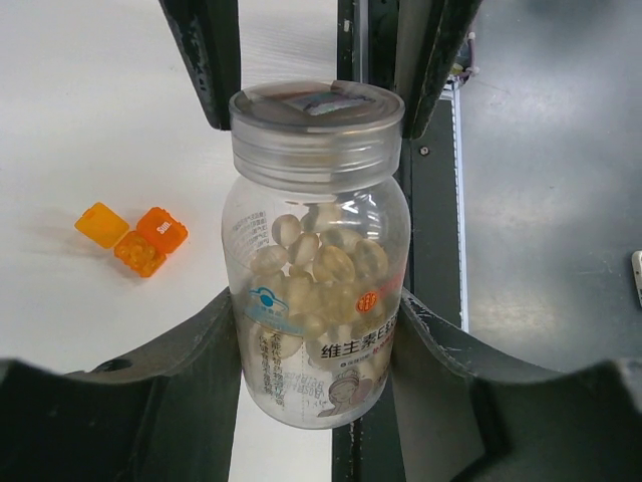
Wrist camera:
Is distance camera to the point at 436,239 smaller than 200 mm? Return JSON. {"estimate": false}
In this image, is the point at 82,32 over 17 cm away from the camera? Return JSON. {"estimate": true}
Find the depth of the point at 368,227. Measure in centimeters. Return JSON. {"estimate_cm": 9.6}
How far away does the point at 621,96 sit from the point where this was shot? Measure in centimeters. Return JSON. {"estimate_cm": 55.3}
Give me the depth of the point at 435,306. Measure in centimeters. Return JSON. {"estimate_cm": 43.2}
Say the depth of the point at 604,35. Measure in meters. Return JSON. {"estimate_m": 0.560}
